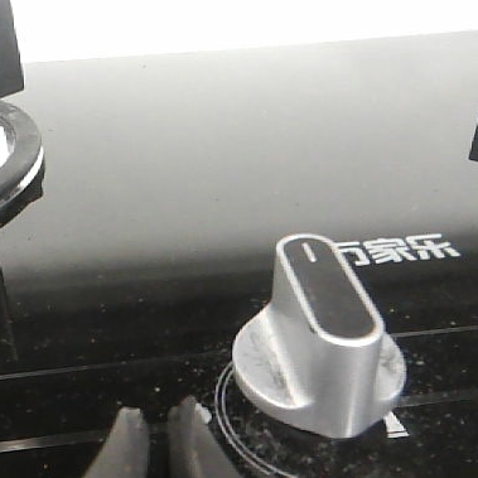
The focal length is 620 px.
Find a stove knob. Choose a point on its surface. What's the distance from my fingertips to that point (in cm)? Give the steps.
Where the fingertips would meet: at (156, 454), depth ≈ 11.6 cm
Stove knob: at (318, 365), depth ≈ 13.9 cm
Ahead = object depth − fingertip depth = 13.9 − 11.6 = 2.3 cm
Right of the fingertips ≈ 3.6 cm
Down from the fingertips ≈ -1.3 cm
Straight-line distance = √(ahead² + right² + down²) = √(2.3² + 3.6² + (-1.3)²) = 4.5 cm
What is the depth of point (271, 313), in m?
0.166
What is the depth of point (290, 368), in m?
0.151
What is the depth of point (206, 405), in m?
0.168
